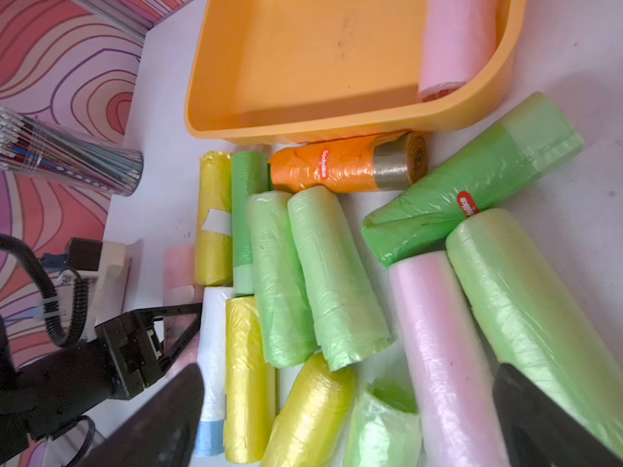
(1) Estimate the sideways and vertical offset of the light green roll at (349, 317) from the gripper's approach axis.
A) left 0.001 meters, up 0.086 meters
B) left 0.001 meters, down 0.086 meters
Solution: B
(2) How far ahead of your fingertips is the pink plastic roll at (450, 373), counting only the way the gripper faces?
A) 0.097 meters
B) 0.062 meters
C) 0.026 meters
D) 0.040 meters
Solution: B
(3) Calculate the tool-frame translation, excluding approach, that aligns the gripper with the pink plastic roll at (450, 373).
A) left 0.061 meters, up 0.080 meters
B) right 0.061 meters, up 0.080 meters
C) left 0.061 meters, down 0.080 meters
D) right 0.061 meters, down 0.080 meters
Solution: D
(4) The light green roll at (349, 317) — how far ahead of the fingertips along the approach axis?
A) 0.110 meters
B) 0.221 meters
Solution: A
